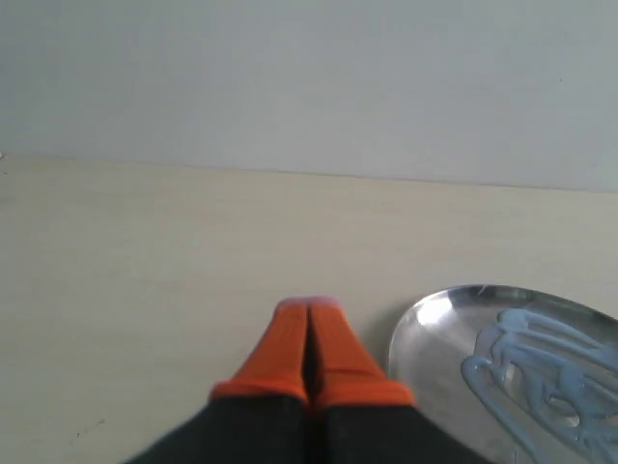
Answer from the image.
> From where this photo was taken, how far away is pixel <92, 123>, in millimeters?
634 mm
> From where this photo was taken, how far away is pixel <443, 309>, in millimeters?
430 mm
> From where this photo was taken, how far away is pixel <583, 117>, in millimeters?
661 mm
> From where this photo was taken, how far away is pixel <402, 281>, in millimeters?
477 mm
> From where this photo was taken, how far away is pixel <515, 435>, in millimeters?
329 mm
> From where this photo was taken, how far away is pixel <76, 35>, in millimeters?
579 mm
